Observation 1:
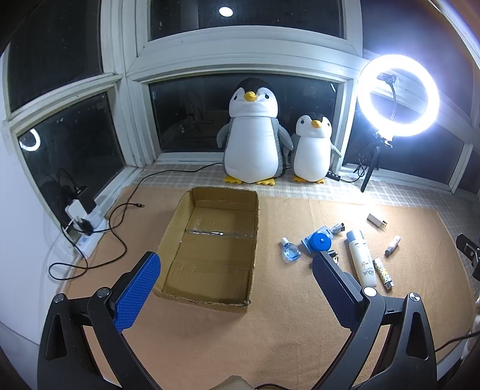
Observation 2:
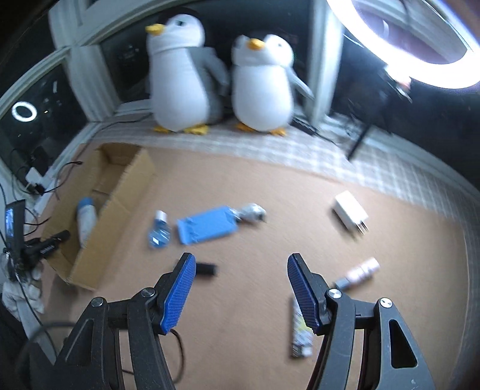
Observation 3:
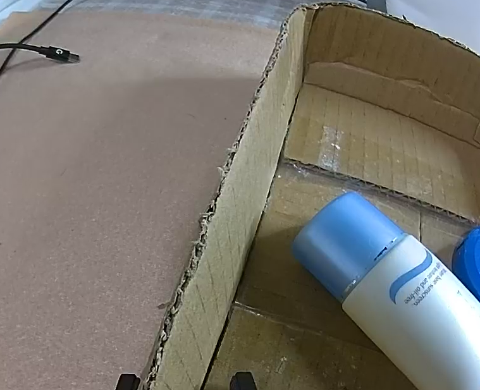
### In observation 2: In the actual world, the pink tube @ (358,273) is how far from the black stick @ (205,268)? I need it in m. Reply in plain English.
About 0.196 m apart.

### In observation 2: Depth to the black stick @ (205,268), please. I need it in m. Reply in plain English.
About 0.218 m.

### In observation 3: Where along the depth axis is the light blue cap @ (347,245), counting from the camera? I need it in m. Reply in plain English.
Approximately 0.133 m.

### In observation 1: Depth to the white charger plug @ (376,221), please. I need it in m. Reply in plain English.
0.392 m, roughly.

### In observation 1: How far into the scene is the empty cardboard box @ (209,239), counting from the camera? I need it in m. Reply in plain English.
It's about 0.387 m away.

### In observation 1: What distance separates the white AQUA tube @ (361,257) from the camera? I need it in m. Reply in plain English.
Roughly 0.303 m from the viewpoint.

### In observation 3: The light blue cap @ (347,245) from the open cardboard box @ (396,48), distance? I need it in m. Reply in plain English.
Best guess: 0.148 m.

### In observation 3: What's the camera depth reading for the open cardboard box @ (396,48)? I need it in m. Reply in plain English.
Estimated at 0.214 m.

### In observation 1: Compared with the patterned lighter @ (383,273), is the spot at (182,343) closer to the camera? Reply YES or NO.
YES.

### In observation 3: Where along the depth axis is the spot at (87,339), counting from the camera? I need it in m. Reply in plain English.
0.131 m or so.

